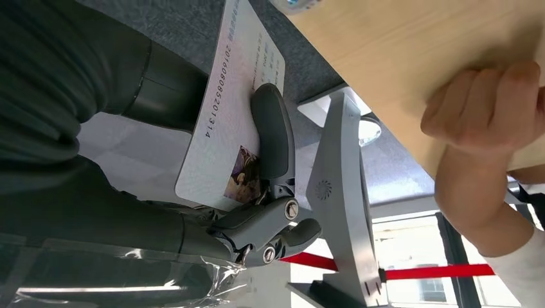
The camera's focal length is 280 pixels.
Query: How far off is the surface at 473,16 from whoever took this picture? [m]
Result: 0.204
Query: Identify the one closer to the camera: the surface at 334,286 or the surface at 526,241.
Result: surface at 526,241
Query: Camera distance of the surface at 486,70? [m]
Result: 0.239
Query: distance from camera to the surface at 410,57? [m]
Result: 0.242
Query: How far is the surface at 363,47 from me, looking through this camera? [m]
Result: 0.233
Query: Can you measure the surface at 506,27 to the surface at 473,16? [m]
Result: 0.033
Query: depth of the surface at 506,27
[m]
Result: 0.212
